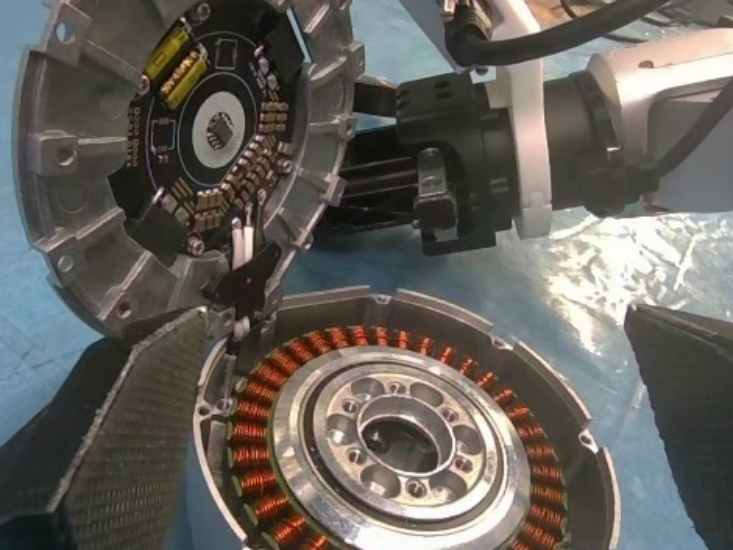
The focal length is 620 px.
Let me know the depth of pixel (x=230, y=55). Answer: 11.9 cm.
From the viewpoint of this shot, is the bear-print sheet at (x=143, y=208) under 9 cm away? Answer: I can't see the bear-print sheet here.
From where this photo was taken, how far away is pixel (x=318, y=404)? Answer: 13.8 cm.
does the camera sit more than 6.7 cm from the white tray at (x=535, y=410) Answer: I can't tell, because I don't see any white tray.
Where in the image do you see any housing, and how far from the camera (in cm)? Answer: (x=406, y=469), 13.9 cm
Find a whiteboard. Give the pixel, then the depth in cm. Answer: I don't see the whiteboard anywhere in the frame.
